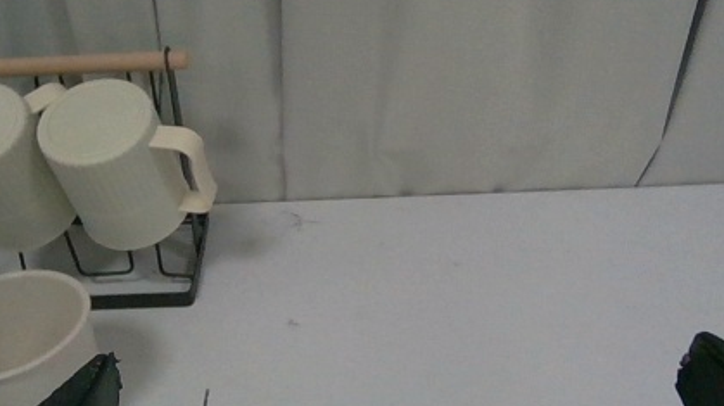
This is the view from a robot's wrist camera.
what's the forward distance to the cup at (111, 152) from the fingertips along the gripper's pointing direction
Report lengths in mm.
304 mm.
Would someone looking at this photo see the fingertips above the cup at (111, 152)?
No.
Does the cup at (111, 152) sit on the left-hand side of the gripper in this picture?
Yes.
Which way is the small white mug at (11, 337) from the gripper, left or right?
Left.
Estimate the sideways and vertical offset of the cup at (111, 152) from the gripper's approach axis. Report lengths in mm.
135 mm to the left / 114 mm down.
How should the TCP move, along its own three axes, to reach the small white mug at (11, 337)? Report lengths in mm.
201 mm to the left / 218 mm down / 253 mm forward.
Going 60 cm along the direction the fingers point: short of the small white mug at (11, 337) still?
No.
